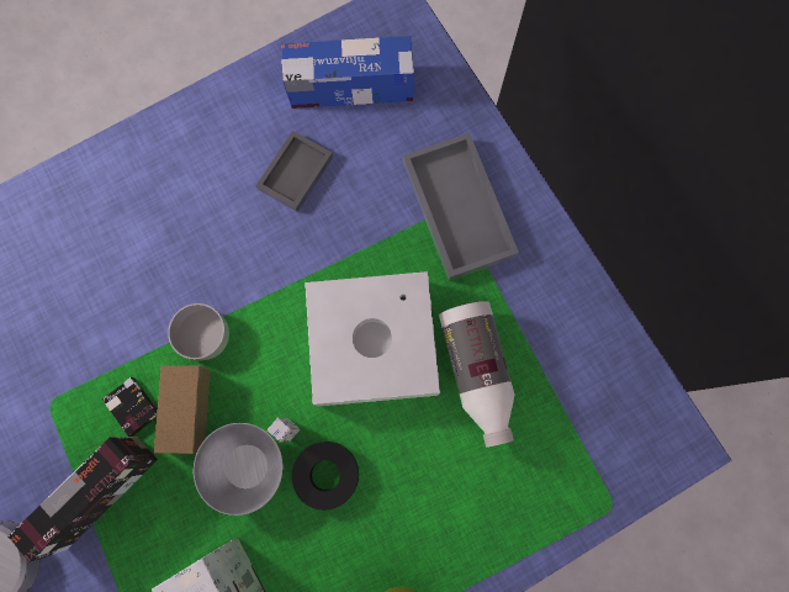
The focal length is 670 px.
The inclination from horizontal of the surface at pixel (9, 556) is 0 deg.
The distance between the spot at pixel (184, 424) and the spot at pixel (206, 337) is 10.5 cm.
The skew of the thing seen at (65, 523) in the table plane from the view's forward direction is 48 deg.
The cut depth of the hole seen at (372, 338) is 2.3 cm.
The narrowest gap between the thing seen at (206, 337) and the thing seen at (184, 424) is 0.8 cm.
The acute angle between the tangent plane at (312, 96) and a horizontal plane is 90 deg.
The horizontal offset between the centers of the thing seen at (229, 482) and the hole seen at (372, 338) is 19.2 cm.
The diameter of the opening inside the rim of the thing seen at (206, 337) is 5.8 cm.
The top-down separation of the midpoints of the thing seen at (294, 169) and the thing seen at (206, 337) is 21.8 cm.
